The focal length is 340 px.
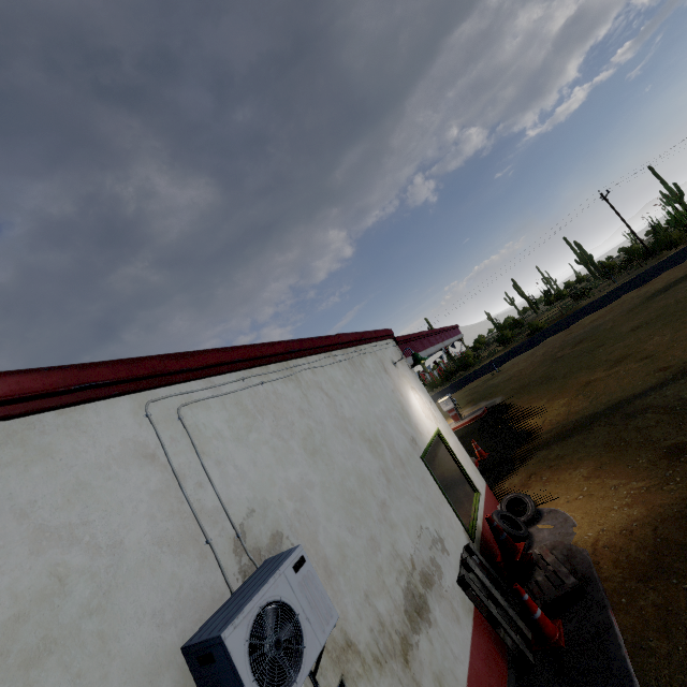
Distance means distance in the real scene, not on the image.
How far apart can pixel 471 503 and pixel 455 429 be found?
39.8ft

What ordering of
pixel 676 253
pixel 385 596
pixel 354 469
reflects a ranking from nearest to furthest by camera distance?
pixel 385 596 → pixel 354 469 → pixel 676 253

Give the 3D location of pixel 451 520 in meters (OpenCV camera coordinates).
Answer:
(1.73, 2.84, 5.52)

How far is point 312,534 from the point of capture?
3.16 meters

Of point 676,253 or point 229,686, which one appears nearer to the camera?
point 229,686

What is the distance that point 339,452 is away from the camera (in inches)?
165

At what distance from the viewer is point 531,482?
849 centimetres

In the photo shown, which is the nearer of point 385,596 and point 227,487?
point 227,487

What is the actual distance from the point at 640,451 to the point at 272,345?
7.96 metres

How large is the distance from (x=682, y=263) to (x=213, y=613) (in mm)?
31566

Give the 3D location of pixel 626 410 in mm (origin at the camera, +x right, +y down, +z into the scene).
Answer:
(7578, 1797, 9203)

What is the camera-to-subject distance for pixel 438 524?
511 cm

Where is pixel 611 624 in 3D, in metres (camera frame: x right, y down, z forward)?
(3.28, 3.44, 4.21)

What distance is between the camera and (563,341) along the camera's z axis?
2205 cm

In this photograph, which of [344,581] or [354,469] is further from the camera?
[354,469]

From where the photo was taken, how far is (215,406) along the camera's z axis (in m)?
3.10

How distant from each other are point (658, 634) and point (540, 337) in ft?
94.5

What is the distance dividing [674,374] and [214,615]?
1248cm

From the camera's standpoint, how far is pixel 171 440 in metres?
2.60

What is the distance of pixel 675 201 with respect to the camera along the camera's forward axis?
1774 inches

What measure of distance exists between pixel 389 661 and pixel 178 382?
10.0 feet

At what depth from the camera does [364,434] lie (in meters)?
4.90

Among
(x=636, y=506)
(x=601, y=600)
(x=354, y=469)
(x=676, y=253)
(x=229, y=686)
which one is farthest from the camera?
(x=676, y=253)
